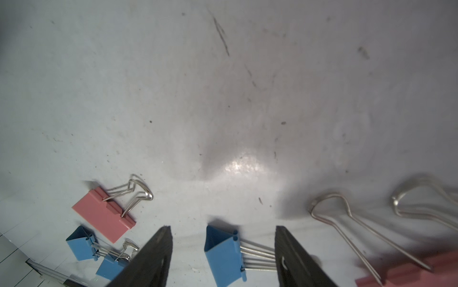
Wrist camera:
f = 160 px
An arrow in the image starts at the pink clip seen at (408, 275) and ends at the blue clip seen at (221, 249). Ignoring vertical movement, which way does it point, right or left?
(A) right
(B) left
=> B
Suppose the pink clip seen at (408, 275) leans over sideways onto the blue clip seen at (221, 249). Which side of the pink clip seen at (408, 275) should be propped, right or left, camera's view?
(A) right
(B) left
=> B
